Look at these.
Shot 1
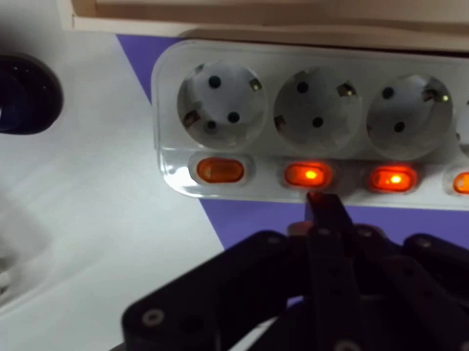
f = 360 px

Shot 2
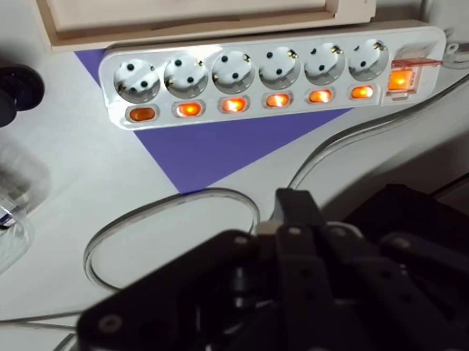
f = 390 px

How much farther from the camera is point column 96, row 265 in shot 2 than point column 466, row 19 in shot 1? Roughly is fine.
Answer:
302 mm.
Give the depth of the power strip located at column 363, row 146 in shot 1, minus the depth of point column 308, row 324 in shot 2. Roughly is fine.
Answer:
85 mm.
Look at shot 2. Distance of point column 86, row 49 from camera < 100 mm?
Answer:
Nope.
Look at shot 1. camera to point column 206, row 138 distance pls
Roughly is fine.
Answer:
About 169 mm.
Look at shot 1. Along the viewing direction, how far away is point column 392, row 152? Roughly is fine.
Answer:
About 167 mm.
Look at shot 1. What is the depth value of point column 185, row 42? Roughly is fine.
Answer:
About 147 mm.
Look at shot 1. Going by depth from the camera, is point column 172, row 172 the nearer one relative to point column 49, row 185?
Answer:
Yep.
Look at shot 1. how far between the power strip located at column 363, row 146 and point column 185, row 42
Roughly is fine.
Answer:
About 91 mm.
